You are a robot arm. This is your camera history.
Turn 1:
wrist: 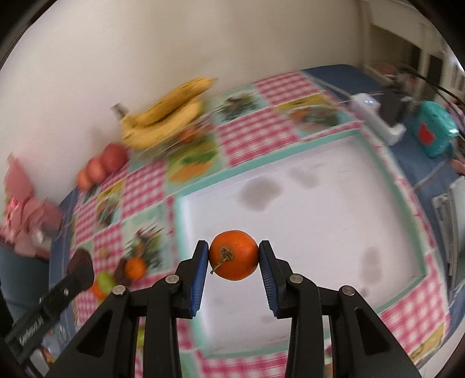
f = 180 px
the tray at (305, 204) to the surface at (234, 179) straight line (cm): 10.5
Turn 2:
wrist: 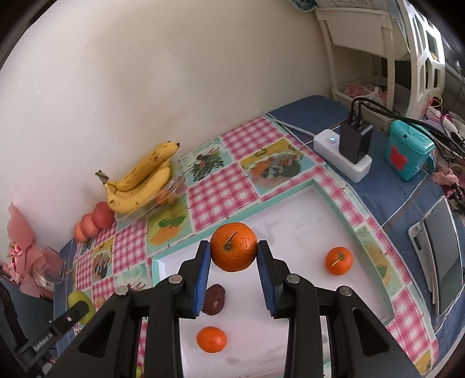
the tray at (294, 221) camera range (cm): 24.9
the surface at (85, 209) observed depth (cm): 47.1
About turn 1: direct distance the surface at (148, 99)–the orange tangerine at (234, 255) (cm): 44.1
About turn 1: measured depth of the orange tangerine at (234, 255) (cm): 9.9
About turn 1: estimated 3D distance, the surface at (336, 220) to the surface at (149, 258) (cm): 28.7
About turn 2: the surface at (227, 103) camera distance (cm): 40.4
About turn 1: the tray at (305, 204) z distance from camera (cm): 21.7
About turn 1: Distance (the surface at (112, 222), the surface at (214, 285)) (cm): 27.3
